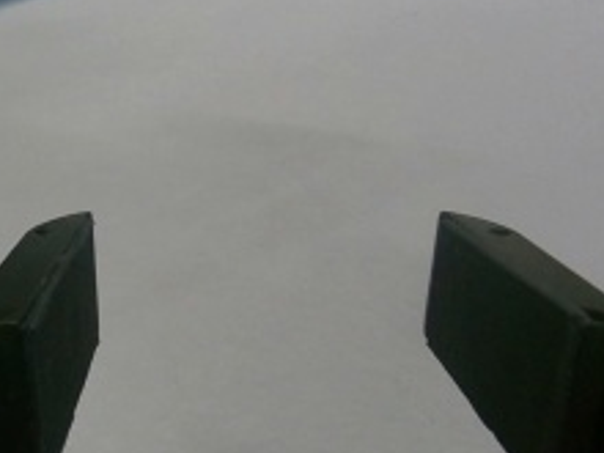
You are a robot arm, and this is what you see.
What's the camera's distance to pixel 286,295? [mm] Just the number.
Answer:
202
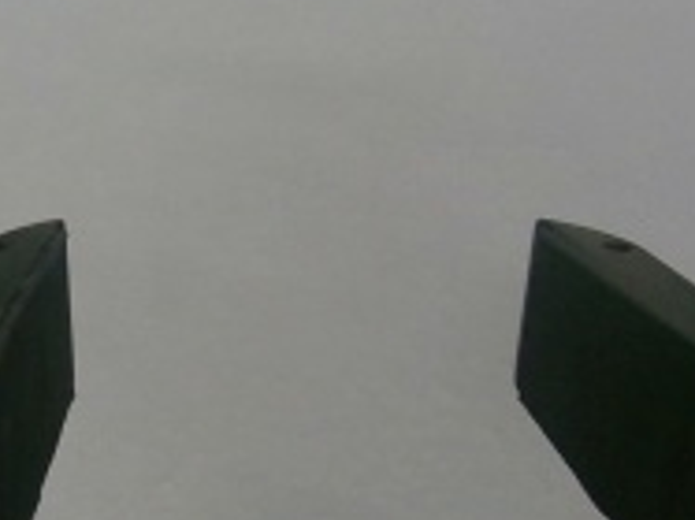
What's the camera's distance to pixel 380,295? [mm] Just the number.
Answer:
195
